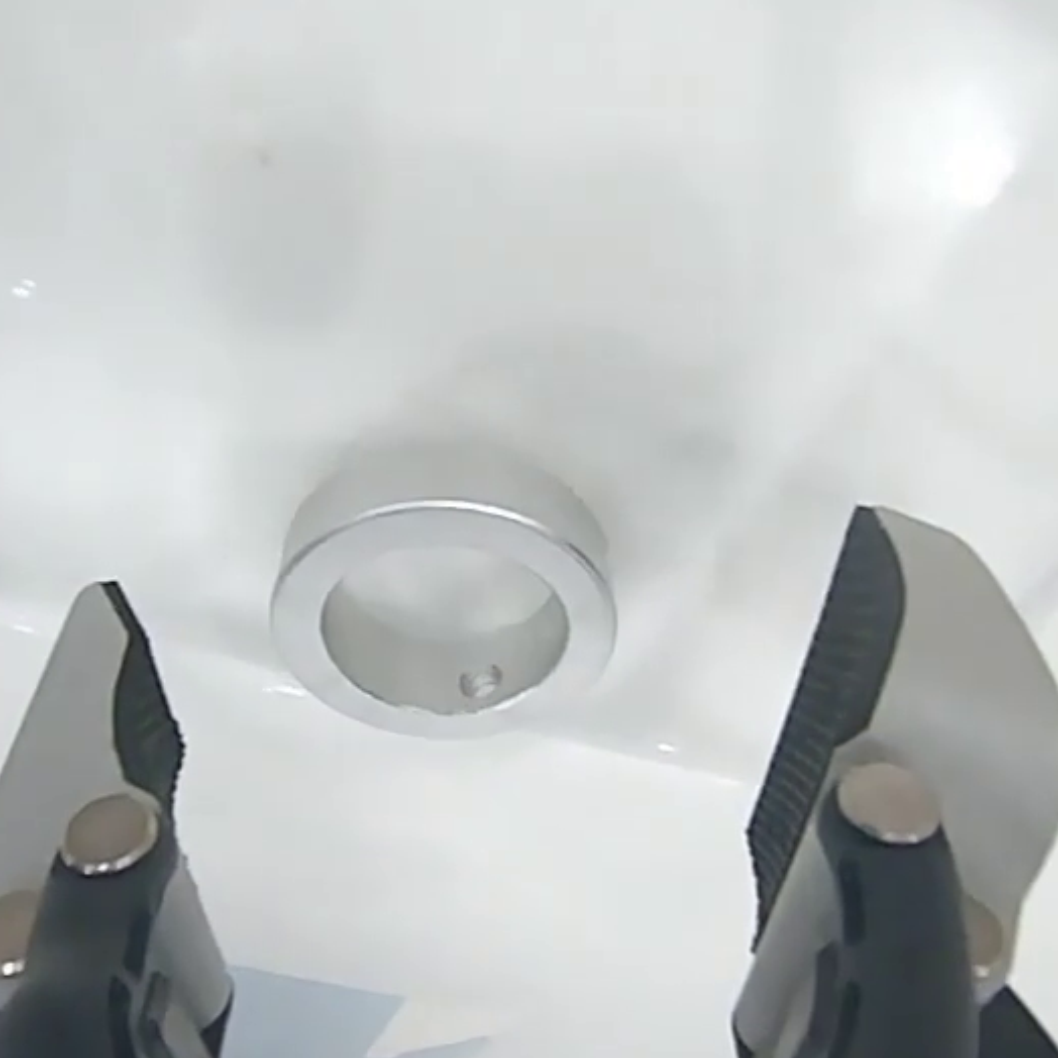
Set the gripper width for the flange at 441,590: how wide is it, in millimetres? Just the number.

53

Tell me the distance from the viewpoint to the flange at 441,590. Give it in millimetres. Just the number.

167

